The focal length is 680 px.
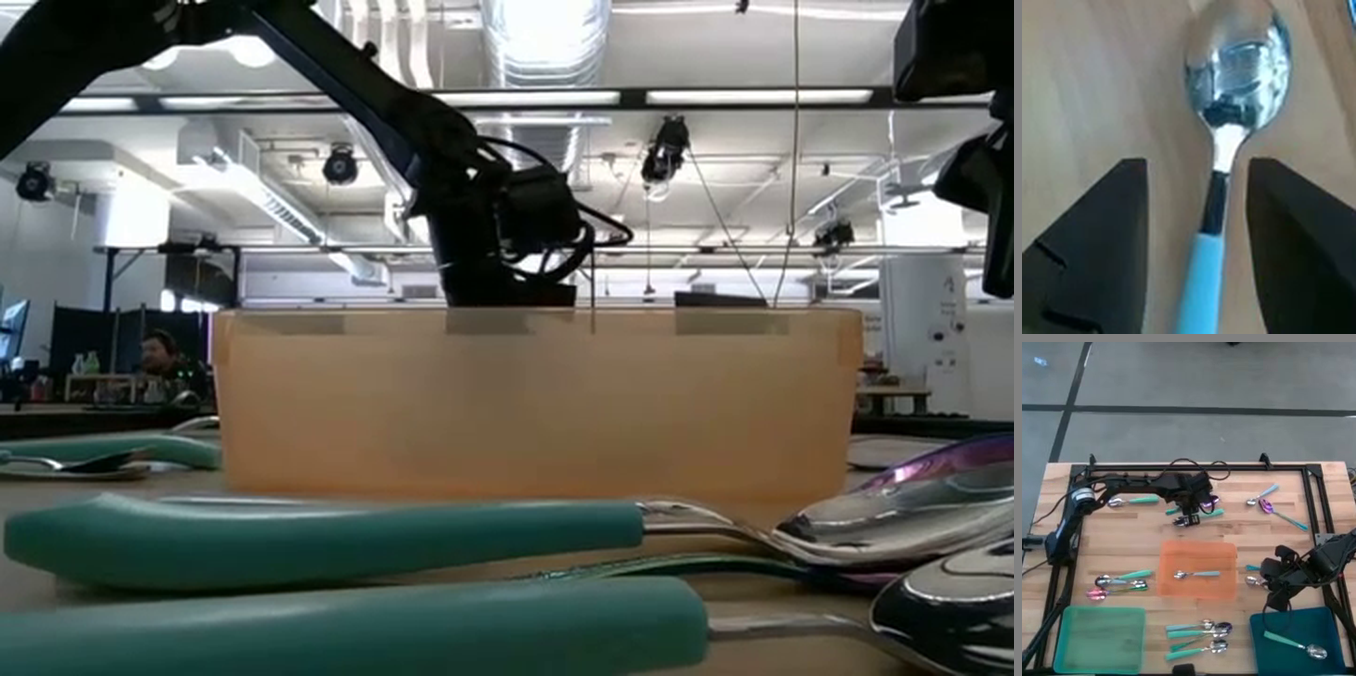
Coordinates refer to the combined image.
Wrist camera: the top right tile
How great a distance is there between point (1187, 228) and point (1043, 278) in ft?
0.424

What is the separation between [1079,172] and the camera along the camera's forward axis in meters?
0.196

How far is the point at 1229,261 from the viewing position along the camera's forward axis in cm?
19.7

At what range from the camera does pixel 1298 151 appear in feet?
0.642

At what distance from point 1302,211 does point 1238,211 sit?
108 millimetres

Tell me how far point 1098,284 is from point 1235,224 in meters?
0.131

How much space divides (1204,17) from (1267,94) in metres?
0.029

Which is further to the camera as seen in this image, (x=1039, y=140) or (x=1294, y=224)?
(x=1039, y=140)

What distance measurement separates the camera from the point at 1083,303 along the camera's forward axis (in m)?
0.064

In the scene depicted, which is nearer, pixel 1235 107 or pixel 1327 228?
pixel 1327 228

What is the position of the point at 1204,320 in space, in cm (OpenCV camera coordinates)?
(0.4, 4.1, 19.1)

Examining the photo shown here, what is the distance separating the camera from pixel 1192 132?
19.5 cm

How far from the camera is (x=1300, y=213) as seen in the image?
88 millimetres

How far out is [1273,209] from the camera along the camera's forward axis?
94 millimetres

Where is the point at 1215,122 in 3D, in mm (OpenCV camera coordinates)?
(7, -13, 190)

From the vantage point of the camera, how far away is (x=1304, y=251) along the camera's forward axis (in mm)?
84

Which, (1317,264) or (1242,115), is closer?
(1317,264)
